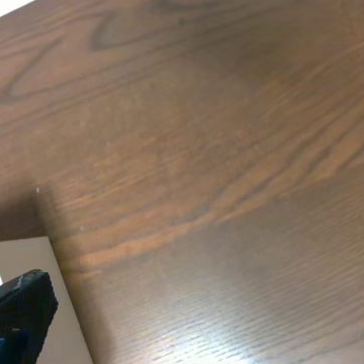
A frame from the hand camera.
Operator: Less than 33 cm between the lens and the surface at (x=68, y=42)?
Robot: No
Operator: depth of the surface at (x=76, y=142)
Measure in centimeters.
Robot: 40.0 cm
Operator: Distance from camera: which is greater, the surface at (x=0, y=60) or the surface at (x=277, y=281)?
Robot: The surface at (x=0, y=60)
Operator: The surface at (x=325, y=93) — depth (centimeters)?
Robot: 35.1 cm
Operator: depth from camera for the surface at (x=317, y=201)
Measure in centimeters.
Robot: 34.1 cm
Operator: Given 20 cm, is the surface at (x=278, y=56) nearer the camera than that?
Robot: No
